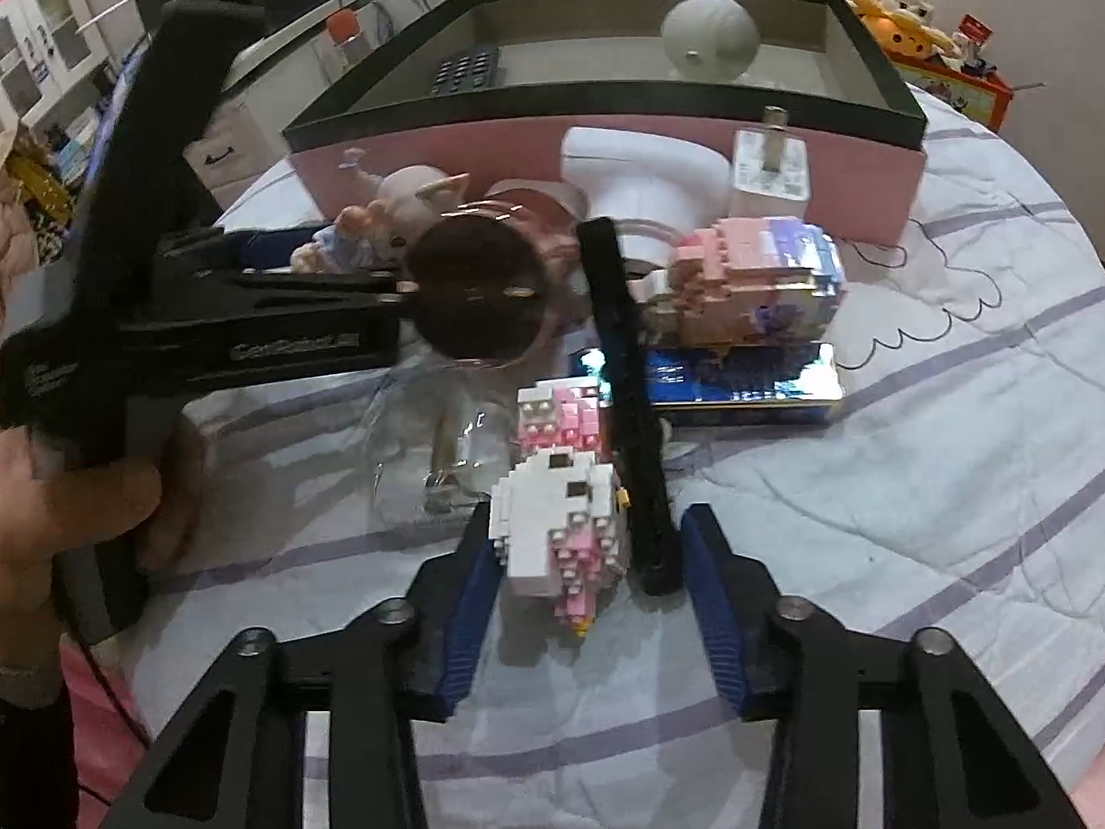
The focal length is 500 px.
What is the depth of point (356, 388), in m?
0.17
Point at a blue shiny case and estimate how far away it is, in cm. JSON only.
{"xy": [743, 384], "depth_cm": 13.5}
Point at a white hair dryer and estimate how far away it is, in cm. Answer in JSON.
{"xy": [641, 172], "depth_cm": 14.4}
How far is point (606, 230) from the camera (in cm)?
11.3
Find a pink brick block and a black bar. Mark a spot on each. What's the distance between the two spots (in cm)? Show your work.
Pink brick block: pixel (753, 275), depth ~ 11.6 cm
Black bar: pixel (631, 406), depth ~ 11.7 cm
Offset across the image ~ 4.4 cm
Depth offset = 11.7 - 11.6 = 0.1 cm
Straight-line distance = sqrt(offset across the image**2 + depth offset**2) = sqrt(4.4**2 + 0.1**2) = 4.4 cm
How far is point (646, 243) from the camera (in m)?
0.14
